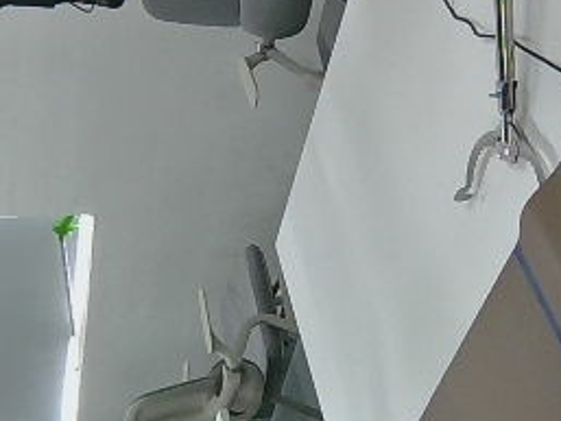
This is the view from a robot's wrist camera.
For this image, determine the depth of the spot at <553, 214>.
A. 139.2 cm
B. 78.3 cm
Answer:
B
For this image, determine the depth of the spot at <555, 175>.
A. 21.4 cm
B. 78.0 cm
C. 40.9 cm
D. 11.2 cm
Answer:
B
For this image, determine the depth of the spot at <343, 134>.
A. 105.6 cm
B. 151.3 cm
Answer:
B
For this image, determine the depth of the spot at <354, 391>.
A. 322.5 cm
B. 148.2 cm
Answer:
B
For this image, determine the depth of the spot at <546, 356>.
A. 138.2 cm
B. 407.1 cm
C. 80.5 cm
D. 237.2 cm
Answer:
C
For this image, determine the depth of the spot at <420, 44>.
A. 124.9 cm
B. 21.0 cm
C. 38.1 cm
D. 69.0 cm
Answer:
A
